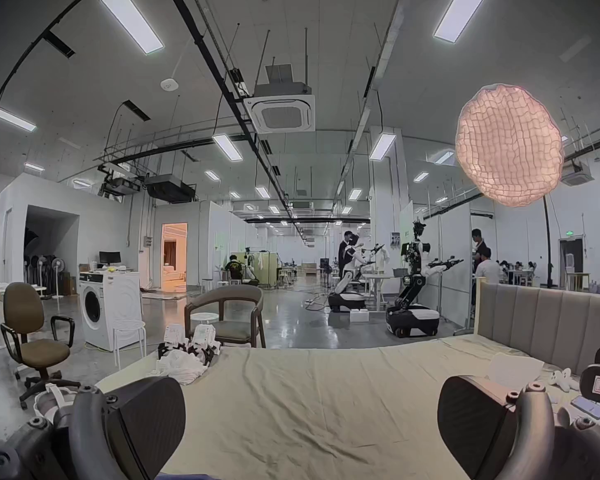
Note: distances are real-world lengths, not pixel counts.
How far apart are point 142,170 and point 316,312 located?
7.038 meters

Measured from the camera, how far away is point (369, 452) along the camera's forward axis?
1.299 feet

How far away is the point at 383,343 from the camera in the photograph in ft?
8.291

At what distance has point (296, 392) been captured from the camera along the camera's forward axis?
0.737m

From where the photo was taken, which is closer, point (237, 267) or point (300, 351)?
point (300, 351)

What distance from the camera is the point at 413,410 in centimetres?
54.8

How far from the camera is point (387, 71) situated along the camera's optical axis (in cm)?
413.0

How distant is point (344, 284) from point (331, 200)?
16.010 ft

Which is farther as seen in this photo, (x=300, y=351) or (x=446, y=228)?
(x=446, y=228)

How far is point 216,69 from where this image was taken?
2.654 m

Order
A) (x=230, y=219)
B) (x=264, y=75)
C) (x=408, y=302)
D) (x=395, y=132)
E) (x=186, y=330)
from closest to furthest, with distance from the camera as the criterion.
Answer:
(x=186, y=330) < (x=408, y=302) < (x=264, y=75) < (x=395, y=132) < (x=230, y=219)

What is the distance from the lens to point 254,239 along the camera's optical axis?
26.953 feet

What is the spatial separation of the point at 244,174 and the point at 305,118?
5.012 meters

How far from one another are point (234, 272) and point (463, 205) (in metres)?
5.954

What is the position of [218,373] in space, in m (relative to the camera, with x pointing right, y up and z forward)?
(-0.367, -0.574, 0.874)

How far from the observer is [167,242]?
284.16 inches

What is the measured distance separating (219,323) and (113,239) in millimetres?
6740

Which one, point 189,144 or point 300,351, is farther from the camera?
point 189,144

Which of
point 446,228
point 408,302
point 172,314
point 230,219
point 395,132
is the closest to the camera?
point 408,302

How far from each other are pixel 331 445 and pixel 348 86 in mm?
6290

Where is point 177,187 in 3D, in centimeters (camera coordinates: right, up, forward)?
(-374.6, 167.9, 647.7)

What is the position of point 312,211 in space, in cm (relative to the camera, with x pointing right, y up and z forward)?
(46.8, 106.2, 877.0)

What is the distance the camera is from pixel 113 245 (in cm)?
592.7
